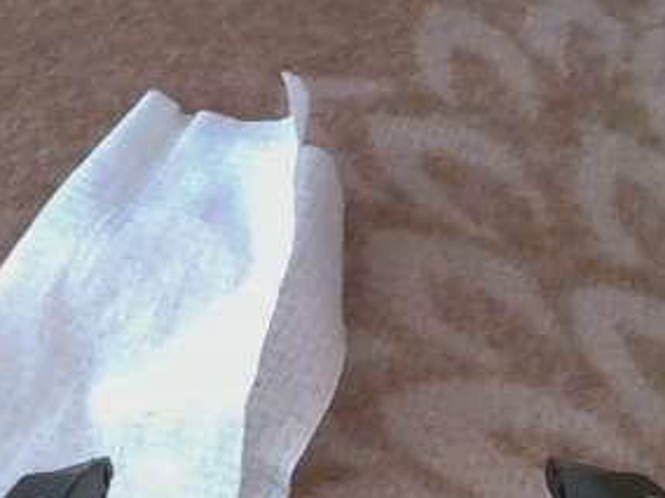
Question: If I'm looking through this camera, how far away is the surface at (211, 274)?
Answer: approximately 0.262 m

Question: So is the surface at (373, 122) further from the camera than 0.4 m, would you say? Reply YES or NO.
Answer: NO

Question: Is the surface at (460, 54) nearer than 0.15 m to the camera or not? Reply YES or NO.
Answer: NO

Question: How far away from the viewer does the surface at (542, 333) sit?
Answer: approximately 0.272 m

